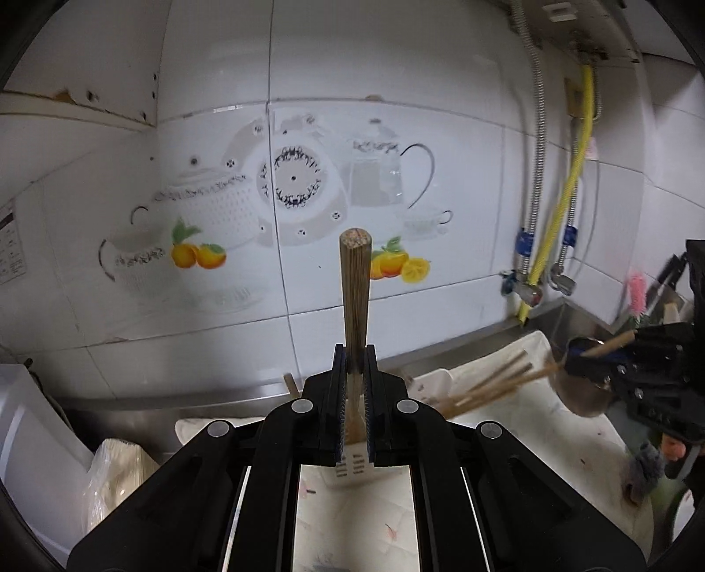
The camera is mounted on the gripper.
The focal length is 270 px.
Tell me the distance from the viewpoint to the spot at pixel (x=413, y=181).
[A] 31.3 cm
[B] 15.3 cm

A

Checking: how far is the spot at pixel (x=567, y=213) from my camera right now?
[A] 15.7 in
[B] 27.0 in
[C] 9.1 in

A

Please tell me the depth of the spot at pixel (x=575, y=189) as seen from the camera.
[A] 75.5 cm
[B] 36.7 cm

B

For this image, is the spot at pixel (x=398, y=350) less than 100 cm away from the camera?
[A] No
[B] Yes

B

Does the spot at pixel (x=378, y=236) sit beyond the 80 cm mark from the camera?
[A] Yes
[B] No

B

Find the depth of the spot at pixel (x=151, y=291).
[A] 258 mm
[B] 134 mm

A

